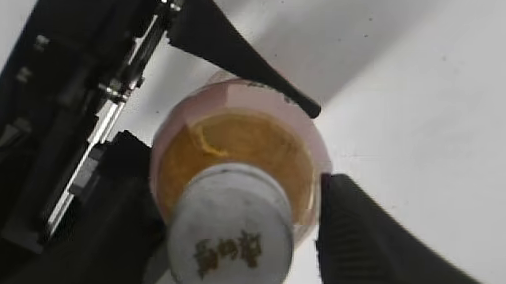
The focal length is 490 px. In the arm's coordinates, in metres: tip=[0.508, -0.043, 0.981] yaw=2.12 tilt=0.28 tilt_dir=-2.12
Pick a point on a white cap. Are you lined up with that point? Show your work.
White cap: at (230, 234)
Spot straight below the gripper: (232, 213)
Gap right in the picture ~ 0.002 m
Gap up in the picture ~ 0.003 m
Picture right, in the arm's axes = (cos(yaw), sin(yaw)) = (cos(2.12), sin(2.12)) = (-0.522, 0.853)
Picture up, in the arm's axes = (-sin(yaw), cos(yaw)) = (-0.853, -0.522)
Move = gap right * picture right + gap up * picture up = 0.002 * (-0.522, 0.853) + 0.003 * (-0.853, -0.522) = (-0.004, 0.000) m
Target = tip + move = (0.508, -0.043) + (-0.004, 0.000) = (0.504, -0.043) m
Distance to move = sqrt((-0.004)**2 + 0.000**2) = 0.004 m
Lined up (within 0.02 m)? 0.004 < 0.02, so yes
